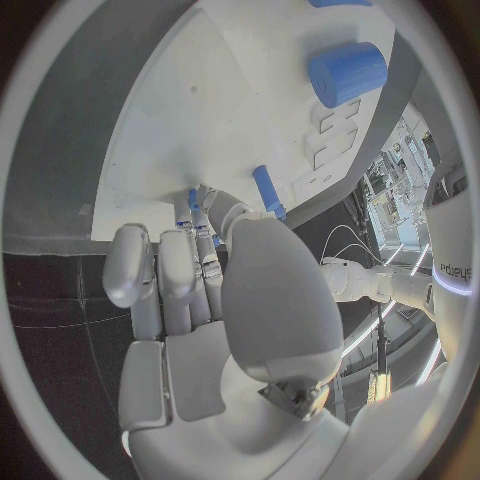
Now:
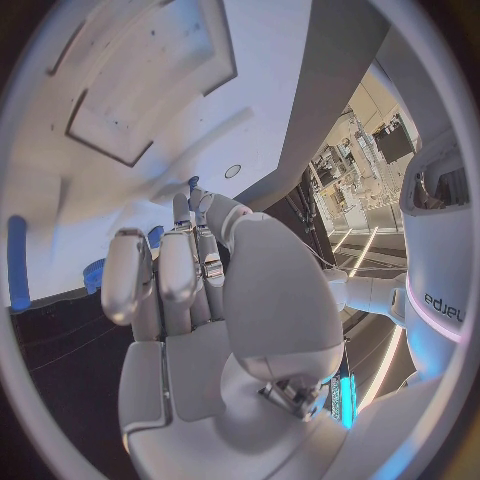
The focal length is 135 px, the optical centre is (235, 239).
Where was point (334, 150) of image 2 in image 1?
[386, 156]
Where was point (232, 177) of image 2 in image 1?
[324, 181]
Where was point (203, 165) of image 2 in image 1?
[318, 173]
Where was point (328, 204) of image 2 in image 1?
[380, 214]
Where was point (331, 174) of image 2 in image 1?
[383, 182]
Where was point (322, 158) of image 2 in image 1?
[374, 164]
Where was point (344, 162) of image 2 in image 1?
[396, 169]
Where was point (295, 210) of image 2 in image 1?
[350, 213]
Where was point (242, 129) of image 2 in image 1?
[337, 158]
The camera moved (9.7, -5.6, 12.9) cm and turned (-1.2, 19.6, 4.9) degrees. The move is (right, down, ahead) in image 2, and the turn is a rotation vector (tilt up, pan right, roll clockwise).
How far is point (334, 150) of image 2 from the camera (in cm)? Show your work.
In image 1: (386, 156)
Lens distortion: too large to triangulate
Depth ≈ 251.8 cm
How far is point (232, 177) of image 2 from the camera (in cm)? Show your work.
In image 1: (324, 181)
Lens distortion: too large to triangulate
Depth ≈ 17.3 cm
